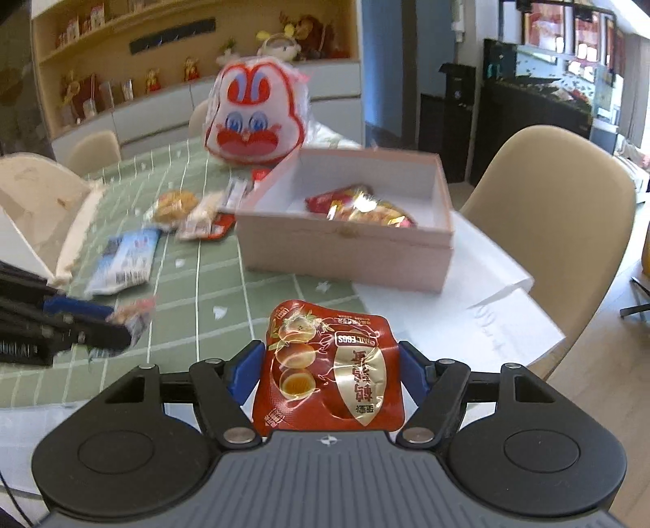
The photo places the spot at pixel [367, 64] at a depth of 2.77m.
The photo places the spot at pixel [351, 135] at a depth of 1.50m.
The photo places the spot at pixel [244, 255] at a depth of 0.30m.
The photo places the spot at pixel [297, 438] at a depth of 0.06m.
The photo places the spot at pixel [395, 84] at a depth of 2.75m.
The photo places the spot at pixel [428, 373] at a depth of 0.10m.
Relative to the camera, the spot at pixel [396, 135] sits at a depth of 3.14m.
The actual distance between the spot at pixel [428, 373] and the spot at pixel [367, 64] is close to 3.60m.
